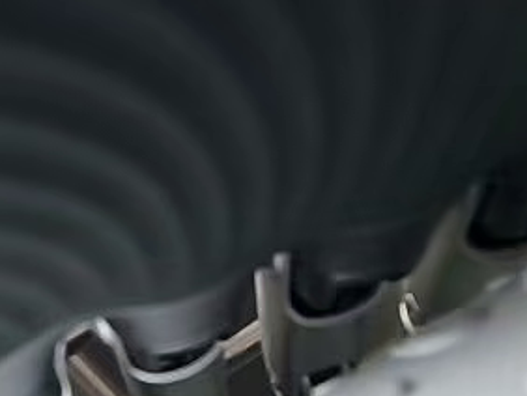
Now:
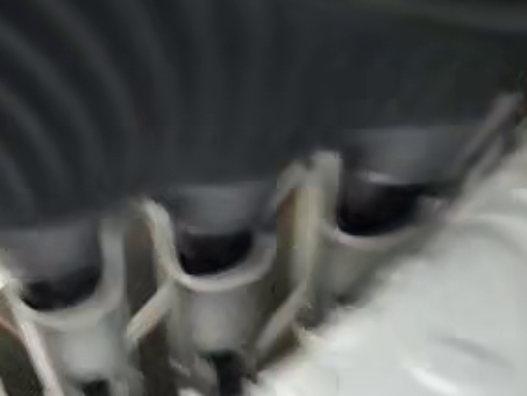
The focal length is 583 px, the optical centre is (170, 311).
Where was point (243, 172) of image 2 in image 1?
on the gripper
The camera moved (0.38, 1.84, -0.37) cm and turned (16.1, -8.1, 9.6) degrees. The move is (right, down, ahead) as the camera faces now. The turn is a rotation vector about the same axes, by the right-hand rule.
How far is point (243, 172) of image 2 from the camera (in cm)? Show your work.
In image 1: it moves with the camera, so can't triangulate
Depth by eye ≈ 9.4 cm
